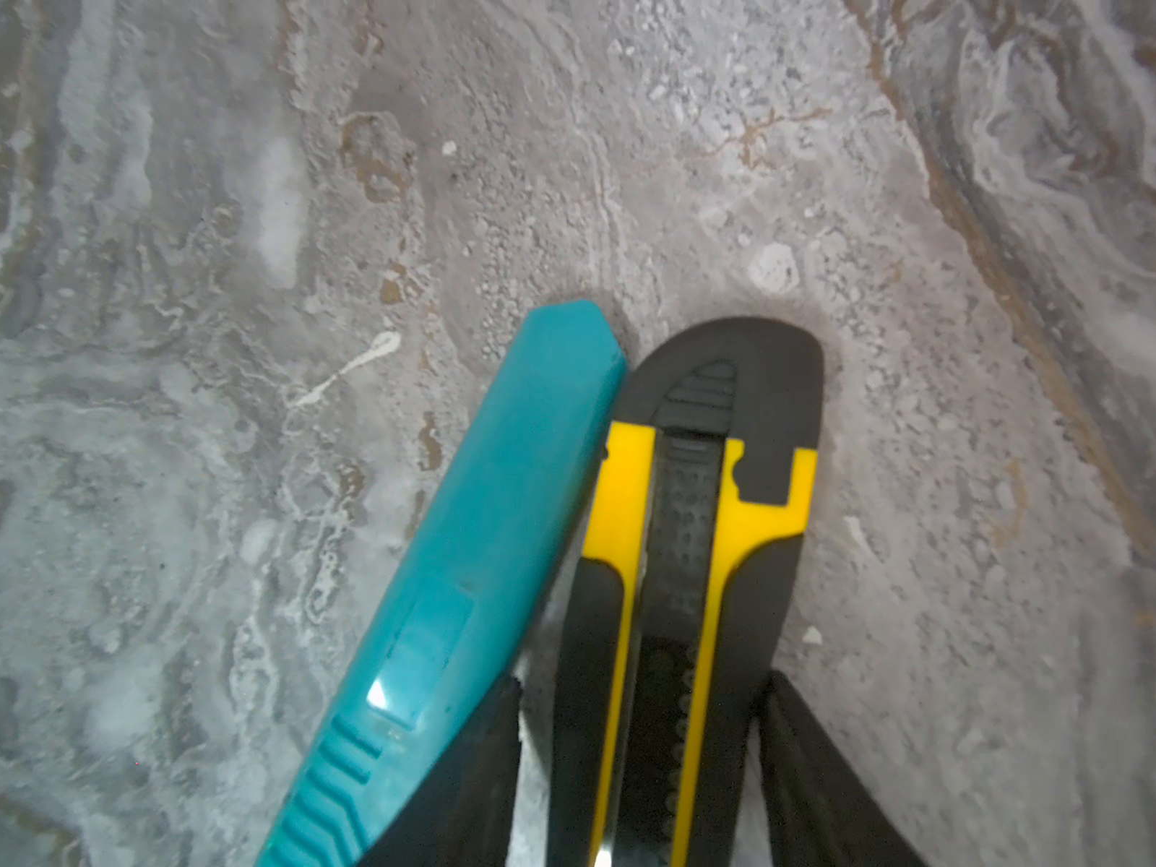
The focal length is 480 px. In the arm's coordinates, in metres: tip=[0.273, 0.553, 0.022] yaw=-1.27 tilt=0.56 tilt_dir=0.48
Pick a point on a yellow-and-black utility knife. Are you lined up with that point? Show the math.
Yellow-and-black utility knife: pixel (695, 526)
Where the gripper would land: (628, 700)
Error right in the picture: about 0.012 m
Error up in the picture: about 0.033 m
Picture right, in the arm's axes = (cos(yaw), sin(yaw)) = (cos(-1.27), sin(-1.27)) = (0.296, -0.955)
Picture up, in the arm's axes = (-sin(yaw), cos(yaw)) = (0.955, 0.296)
Move = error right * picture right + error up * picture up = 0.012 * (0.296, -0.955) + 0.033 * (0.955, 0.296) = (0.035, -0.002) m
Goal = tip + move = (0.273, 0.553) + (0.035, -0.002) = (0.308, 0.551) m
Length of the move = sqrt(0.035^2 + (-0.002)^2) = 0.035 m
Lined up (within 0.02 m)? 0.035 >= 0.02, so no
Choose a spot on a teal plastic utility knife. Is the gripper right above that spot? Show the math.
Teal plastic utility knife: pixel (455, 600)
Where the gripper would land: (628, 700)
Error right in the picture: about -0.032 m
Error up in the picture: about 0.019 m
Picture right, in the arm's axes = (cos(yaw), sin(yaw)) = (cos(-1.27), sin(-1.27)) = (0.296, -0.955)
Picture up, in the arm's axes = (-sin(yaw), cos(yaw)) = (0.955, 0.296)
Move = error right * picture right + error up * picture up = -0.032 * (0.296, -0.955) + 0.019 * (0.955, 0.296) = (0.009, 0.036) m
Goal = tip + move = (0.273, 0.553) + (0.009, 0.036) = (0.282, 0.589) m
Length of the move = sqrt(0.009^2 + 0.036^2) = 0.037 m
Lined up (within 0.02 m)? 0.037 >= 0.02, so no
